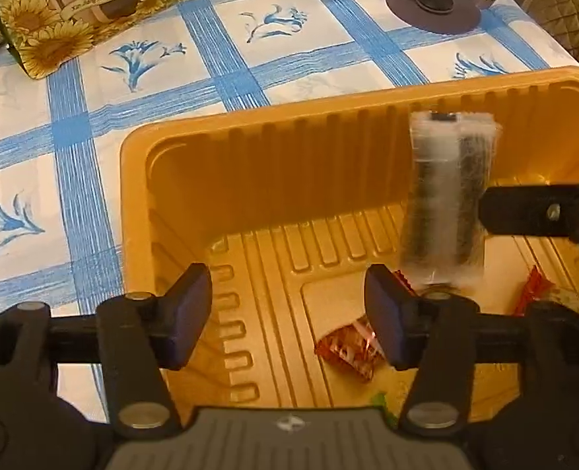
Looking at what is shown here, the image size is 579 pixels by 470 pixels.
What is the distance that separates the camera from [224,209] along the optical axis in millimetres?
252

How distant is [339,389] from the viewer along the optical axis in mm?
226

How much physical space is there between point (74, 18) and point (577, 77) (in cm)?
35.1

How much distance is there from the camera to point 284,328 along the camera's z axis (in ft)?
0.794

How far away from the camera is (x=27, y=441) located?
0.055 m

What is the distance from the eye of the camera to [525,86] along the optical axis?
24.4 cm

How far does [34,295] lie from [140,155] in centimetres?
10.6

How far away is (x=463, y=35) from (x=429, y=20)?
1.26 inches

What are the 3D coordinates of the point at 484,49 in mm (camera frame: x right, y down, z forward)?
(162, -148, 361)

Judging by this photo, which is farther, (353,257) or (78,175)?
(78,175)

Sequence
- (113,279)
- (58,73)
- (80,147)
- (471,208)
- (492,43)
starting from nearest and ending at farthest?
(471,208) < (113,279) < (80,147) < (58,73) < (492,43)

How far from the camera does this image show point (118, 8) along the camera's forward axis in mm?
342

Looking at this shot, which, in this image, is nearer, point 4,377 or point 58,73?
point 4,377

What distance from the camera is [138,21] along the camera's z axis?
368 mm

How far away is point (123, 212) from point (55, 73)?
0.688 ft

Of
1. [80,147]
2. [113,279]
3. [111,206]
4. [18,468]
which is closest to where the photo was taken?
[18,468]

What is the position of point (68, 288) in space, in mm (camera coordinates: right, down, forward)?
(-119, 32, 248)

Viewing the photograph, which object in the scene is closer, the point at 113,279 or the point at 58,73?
the point at 113,279

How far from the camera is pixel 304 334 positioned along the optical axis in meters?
0.240

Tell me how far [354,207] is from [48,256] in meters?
0.175

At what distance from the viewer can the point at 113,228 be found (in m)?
0.268

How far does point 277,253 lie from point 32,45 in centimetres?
24.2

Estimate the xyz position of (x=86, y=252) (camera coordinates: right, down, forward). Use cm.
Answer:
(-11.3, 1.2, 25.9)
